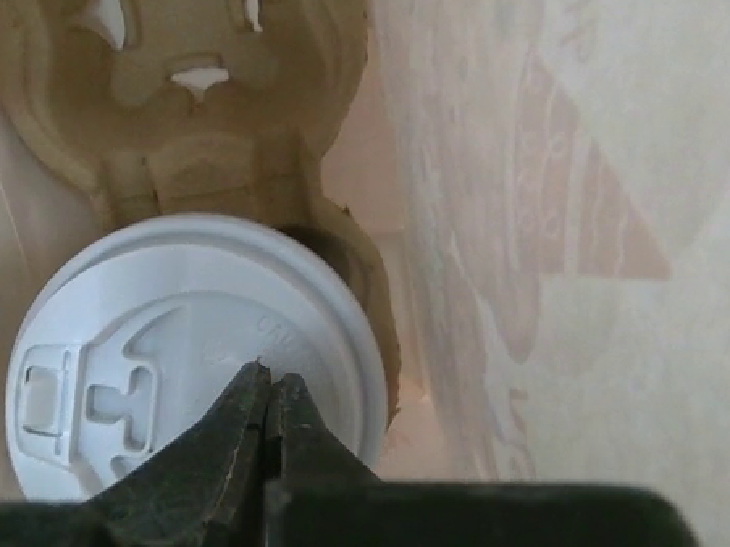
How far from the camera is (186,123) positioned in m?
0.210

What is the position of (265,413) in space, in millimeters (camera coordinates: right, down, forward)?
(-17, 23, 113)

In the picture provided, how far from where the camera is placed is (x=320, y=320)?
0.148 m

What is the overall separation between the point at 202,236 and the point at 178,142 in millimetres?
75

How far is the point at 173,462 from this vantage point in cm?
8.9

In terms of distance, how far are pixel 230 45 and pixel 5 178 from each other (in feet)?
0.268

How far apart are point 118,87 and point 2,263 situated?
0.219ft

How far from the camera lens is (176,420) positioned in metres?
0.153

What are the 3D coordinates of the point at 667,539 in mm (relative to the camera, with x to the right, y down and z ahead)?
(15, 13, 35)

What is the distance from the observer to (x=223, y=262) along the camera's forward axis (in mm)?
144

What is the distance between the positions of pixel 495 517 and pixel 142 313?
12.7 cm

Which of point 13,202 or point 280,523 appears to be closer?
point 280,523

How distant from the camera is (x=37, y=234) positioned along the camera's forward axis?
216 millimetres

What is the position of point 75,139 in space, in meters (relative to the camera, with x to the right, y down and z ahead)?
(-0.087, -0.040, 0.202)

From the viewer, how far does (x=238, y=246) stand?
0.473 feet

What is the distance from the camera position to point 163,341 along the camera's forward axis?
5.93 inches

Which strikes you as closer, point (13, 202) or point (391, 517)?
point (391, 517)

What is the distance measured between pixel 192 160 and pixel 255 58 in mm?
37

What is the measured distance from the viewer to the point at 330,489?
3.5 centimetres

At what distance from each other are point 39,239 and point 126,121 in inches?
1.93
